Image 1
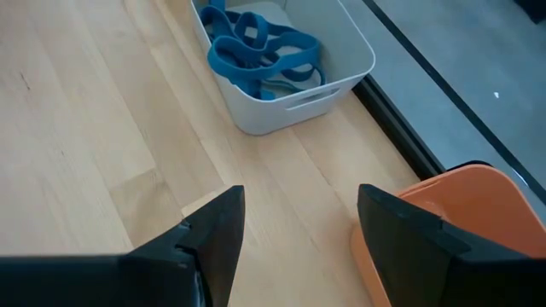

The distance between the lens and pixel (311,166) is 30 cm.
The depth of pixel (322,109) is 30 cm.
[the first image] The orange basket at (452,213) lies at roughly 29 cm from the camera.
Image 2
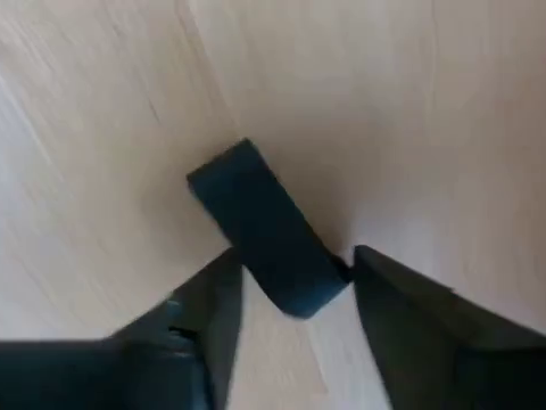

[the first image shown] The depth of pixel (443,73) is 158 cm.
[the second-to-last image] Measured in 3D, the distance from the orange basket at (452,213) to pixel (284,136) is 19 cm.
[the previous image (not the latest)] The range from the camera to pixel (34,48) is 29 cm.
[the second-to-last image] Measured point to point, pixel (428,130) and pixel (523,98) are 75 cm apart.
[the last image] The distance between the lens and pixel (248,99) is 10 cm.
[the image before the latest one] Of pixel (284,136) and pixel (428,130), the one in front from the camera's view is pixel (284,136).
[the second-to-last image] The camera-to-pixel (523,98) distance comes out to 163 cm.
